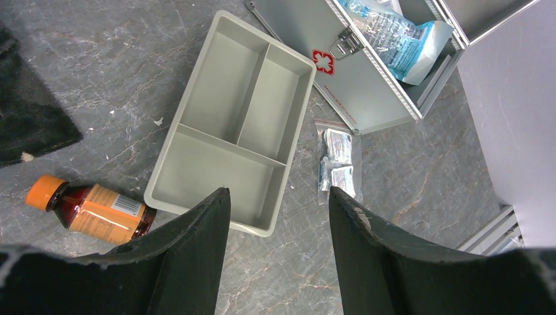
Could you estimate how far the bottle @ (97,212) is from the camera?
24.4 centimetres
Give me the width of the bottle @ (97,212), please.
4.2 centimetres
